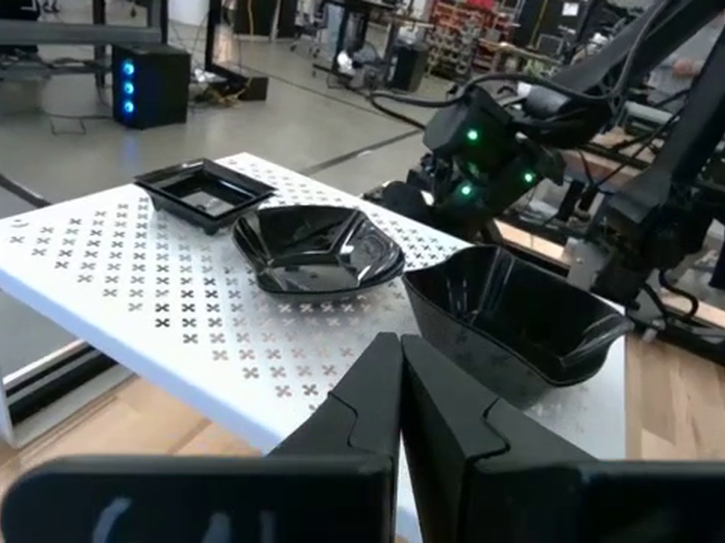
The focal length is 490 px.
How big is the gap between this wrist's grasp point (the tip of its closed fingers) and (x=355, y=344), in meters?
0.132

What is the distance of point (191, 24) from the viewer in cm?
469.1

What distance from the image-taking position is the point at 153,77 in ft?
10.545

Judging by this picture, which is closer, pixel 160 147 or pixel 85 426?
pixel 85 426

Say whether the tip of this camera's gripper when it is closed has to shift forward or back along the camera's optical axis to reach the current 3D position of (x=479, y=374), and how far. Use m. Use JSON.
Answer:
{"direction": "forward", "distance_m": 0.108}

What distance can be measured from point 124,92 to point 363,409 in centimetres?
369.6

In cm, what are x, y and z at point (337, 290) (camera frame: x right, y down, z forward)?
(-1.2, 0.9, 24.0)

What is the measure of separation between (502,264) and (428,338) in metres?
0.072

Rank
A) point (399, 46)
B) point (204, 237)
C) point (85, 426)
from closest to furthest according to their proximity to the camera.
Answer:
point (204, 237), point (85, 426), point (399, 46)

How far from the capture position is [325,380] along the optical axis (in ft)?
0.706

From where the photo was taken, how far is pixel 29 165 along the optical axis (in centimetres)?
257.2

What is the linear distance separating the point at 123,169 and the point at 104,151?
0.871ft

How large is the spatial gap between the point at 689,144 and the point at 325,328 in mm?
519

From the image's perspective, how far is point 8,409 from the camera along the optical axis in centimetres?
31.3

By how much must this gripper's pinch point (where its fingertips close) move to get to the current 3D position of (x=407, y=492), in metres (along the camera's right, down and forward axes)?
(0.006, 0.058, 0.062)

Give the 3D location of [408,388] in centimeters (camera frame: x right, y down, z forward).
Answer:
(0.8, 2.1, 8.6)

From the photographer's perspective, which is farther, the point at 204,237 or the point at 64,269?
the point at 204,237

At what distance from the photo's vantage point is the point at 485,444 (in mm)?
61

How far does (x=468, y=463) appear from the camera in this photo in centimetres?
6.1

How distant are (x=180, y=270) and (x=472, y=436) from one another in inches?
9.00

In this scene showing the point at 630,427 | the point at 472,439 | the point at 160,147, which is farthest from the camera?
the point at 160,147

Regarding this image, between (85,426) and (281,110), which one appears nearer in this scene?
(85,426)

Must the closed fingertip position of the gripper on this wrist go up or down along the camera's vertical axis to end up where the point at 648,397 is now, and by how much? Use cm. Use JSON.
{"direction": "down", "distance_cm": 11.4}

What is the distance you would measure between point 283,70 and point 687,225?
5.381 meters

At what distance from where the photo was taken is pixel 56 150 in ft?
9.122

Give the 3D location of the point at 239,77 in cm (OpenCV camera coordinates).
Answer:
(-105.8, -166.5, 419.4)

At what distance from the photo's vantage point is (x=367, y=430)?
6.4 centimetres
